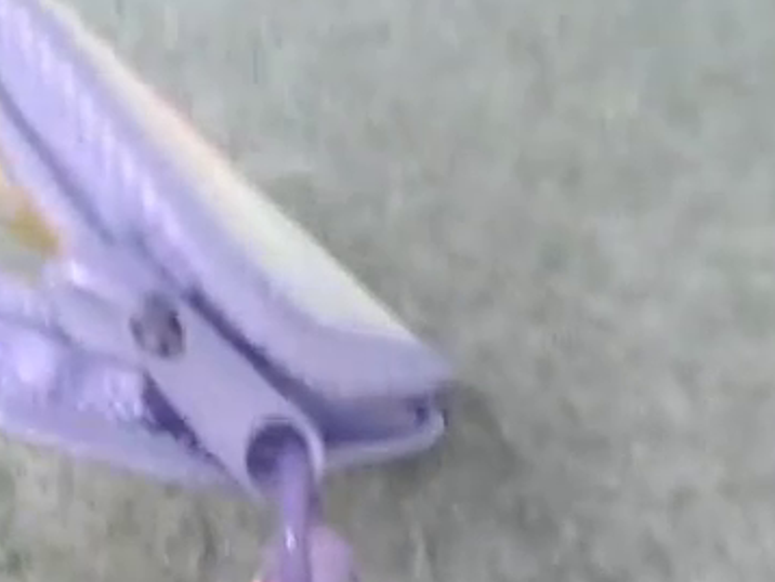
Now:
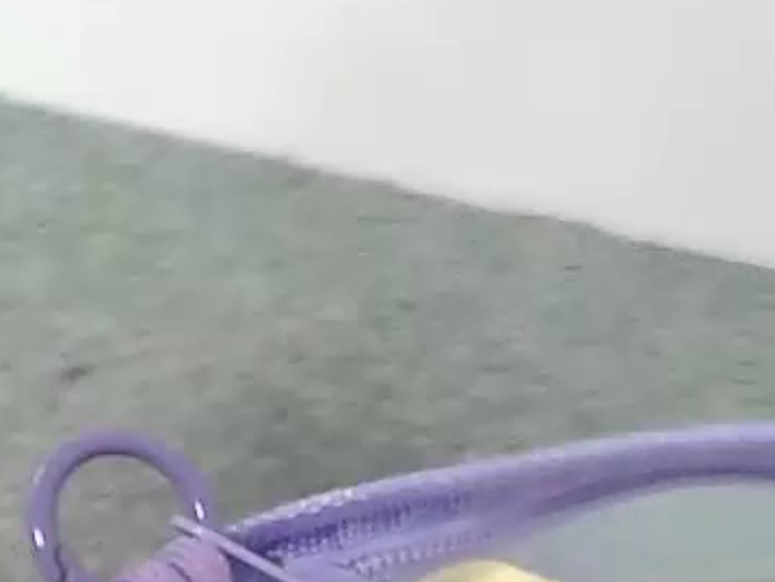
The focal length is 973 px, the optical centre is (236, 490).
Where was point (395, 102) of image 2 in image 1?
out of view
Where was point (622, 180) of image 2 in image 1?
out of view
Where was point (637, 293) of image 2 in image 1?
out of view
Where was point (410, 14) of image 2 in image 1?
out of view
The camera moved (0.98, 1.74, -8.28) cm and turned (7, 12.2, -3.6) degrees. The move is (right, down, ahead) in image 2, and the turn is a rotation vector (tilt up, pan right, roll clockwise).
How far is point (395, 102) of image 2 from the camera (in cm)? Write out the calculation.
In image 1: out of view, so can't triangulate
Depth by eye ≈ 49.5 cm
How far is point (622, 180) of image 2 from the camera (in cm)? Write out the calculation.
In image 1: out of view, so can't triangulate
Depth by eye ≈ 49.1 cm
